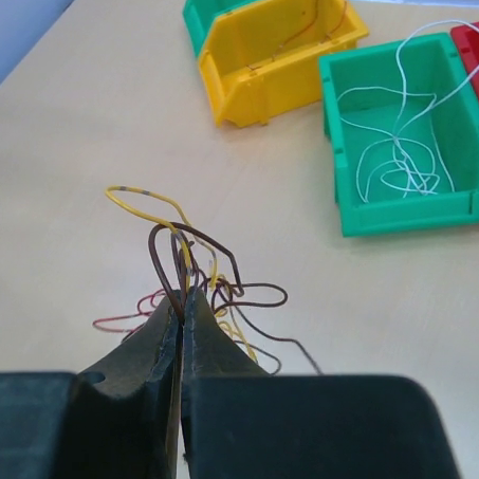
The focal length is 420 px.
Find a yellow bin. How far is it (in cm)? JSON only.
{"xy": [263, 47], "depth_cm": 52.8}
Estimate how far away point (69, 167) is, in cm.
56.5
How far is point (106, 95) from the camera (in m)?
0.615
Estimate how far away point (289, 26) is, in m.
0.511
